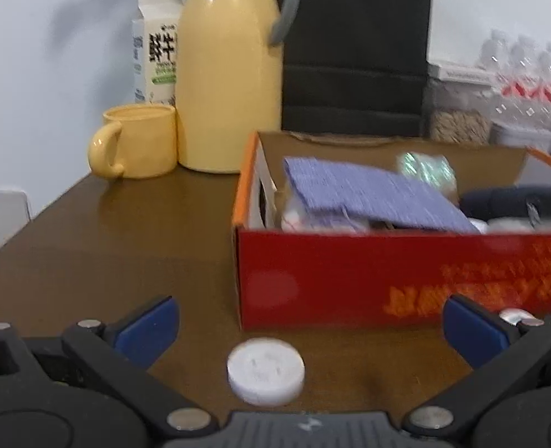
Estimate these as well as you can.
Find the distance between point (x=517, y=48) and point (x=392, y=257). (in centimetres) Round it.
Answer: Close to 66 cm.
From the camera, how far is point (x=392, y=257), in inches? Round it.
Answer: I'd estimate 9 in.
